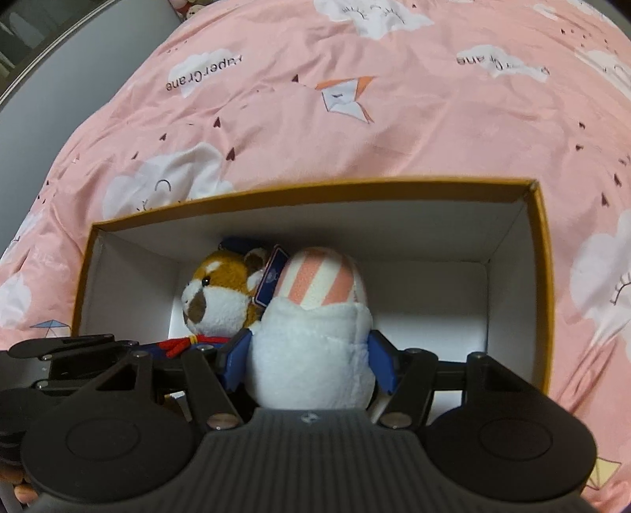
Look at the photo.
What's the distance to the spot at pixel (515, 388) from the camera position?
2.5 inches.

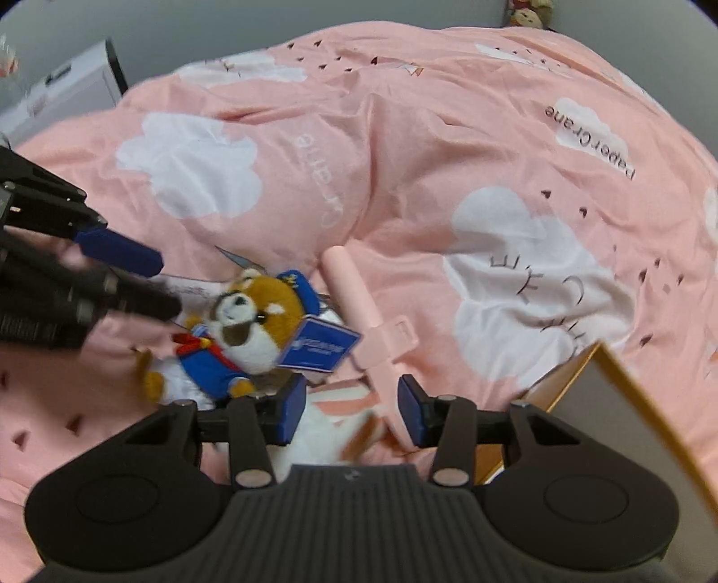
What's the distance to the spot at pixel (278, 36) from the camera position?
39.8 inches.

